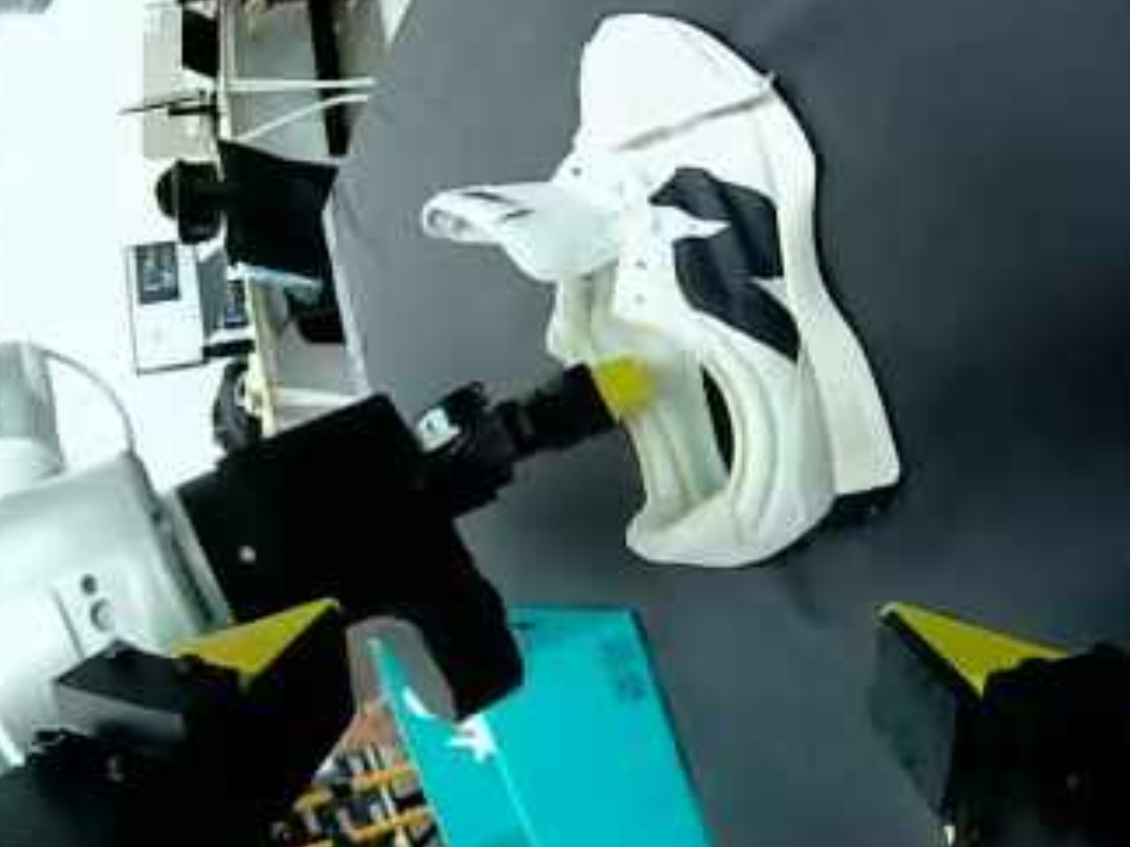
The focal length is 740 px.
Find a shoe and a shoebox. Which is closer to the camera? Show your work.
Shoe: at (669, 232), depth ≈ 32.3 cm
Shoebox: at (561, 796), depth ≈ 46.0 cm
Comparison: 32.3 < 46.0
Closer: shoe
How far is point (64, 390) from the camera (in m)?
2.54
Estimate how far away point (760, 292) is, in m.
0.32
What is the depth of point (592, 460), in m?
0.56
